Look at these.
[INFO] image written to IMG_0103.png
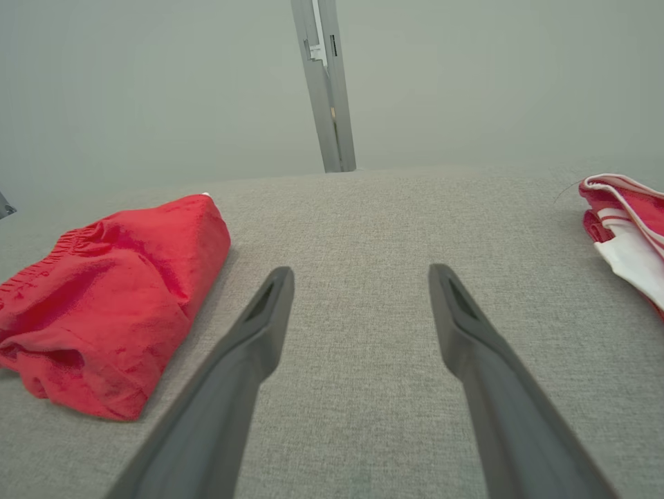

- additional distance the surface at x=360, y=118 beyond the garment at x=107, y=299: 19.2 inches.
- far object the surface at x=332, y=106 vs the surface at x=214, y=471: The surface at x=332, y=106.
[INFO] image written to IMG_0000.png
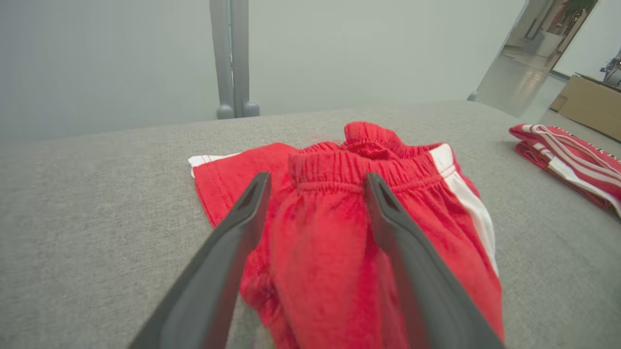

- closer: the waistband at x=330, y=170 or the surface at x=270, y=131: The waistband at x=330, y=170.
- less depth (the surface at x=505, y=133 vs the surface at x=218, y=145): The surface at x=218, y=145.
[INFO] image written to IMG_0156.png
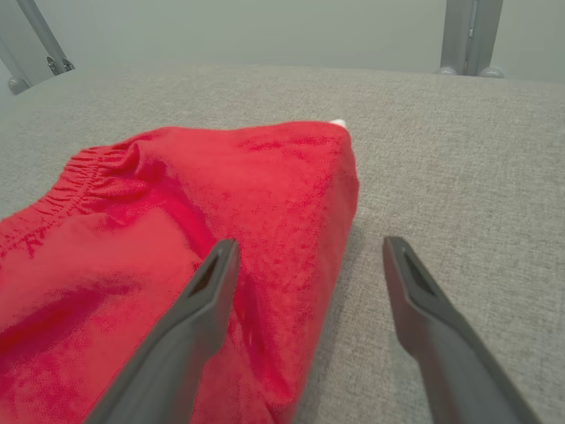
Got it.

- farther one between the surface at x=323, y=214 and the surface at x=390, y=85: The surface at x=390, y=85.
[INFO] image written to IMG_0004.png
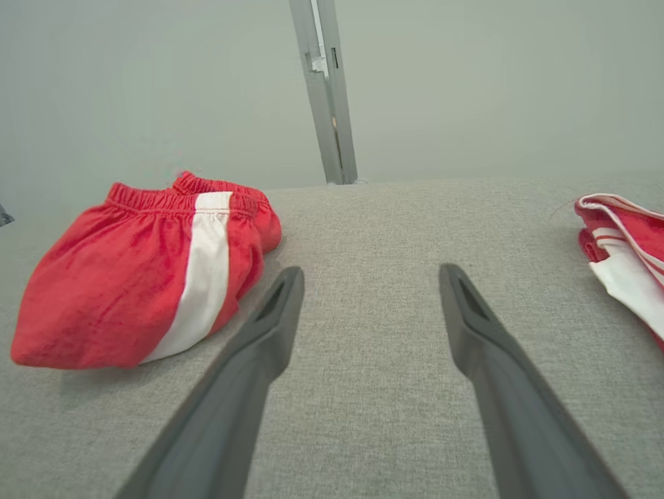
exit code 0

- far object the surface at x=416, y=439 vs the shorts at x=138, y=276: The shorts at x=138, y=276.
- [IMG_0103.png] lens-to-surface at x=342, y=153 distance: 29.8 inches.
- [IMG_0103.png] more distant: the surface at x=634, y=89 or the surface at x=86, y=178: The surface at x=86, y=178.
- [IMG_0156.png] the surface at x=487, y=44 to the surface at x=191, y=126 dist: 18.8 inches.
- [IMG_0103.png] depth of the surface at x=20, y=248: 16.3 inches.
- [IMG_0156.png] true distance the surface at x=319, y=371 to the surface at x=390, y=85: 9.4 inches.
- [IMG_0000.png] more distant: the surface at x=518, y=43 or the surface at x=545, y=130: The surface at x=518, y=43.
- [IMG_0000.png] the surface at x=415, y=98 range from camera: 34.0 inches.
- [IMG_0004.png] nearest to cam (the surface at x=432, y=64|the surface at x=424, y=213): The surface at x=424, y=213.
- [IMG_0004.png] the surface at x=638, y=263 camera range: 8.2 inches.
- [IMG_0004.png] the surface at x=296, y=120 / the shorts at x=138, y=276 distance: 22.5 inches.
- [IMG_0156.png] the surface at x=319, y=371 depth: 5.1 inches.
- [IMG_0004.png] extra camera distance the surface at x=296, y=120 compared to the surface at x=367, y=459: 21.5 inches.
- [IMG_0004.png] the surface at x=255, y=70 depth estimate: 26.5 inches.
